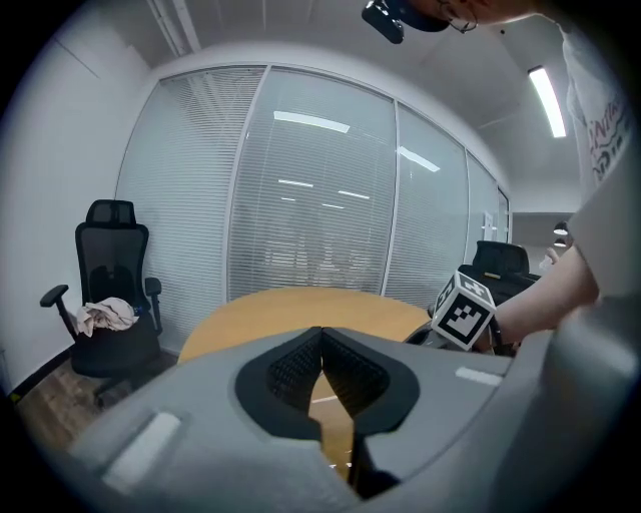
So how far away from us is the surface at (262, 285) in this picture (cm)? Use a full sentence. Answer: The estimated depth of the surface at (262, 285) from the camera is 93.7 centimeters.
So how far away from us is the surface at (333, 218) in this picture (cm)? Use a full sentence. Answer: The estimated depth of the surface at (333, 218) from the camera is 97.7 centimeters.
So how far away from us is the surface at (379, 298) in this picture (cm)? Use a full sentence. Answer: The estimated depth of the surface at (379, 298) from the camera is 85.1 centimeters.
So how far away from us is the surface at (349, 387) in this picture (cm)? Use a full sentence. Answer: The estimated depth of the surface at (349, 387) from the camera is 7.4 centimeters.
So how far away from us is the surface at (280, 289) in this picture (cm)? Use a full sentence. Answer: The estimated depth of the surface at (280, 289) from the camera is 82.1 centimeters.
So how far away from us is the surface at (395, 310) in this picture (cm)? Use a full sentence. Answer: The estimated depth of the surface at (395, 310) from the camera is 68.5 centimeters.
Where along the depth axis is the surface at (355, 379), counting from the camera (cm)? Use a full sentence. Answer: The distance between the lens and the surface at (355, 379) is 7.0 centimeters.
